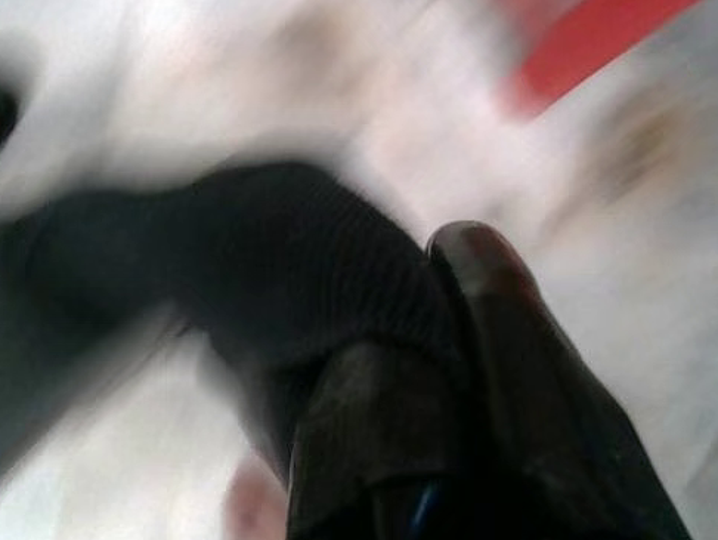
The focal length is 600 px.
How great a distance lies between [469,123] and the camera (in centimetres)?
71.3

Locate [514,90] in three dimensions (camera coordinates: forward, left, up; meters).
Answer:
(0.692, -0.181, 0.208)

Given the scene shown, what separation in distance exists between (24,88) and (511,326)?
69.5cm

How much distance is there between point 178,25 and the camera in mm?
642

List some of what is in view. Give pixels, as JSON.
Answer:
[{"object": "black cloth garment", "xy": [259, 256]}]

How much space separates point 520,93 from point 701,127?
1.138ft

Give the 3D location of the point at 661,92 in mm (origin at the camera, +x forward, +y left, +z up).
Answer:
(847, -426, 251)

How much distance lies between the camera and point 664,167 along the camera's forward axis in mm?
853

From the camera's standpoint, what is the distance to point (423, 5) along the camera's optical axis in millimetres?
690

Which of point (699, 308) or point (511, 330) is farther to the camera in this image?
point (699, 308)

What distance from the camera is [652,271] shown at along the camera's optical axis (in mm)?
856

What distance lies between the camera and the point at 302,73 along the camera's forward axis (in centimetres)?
66.8

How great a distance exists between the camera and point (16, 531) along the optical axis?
63.7 centimetres

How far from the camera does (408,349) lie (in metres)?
0.061

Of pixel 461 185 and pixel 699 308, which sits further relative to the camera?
pixel 699 308

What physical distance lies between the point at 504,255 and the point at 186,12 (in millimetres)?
668

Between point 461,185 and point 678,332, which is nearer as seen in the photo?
point 461,185

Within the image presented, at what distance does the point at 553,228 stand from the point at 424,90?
0.252m
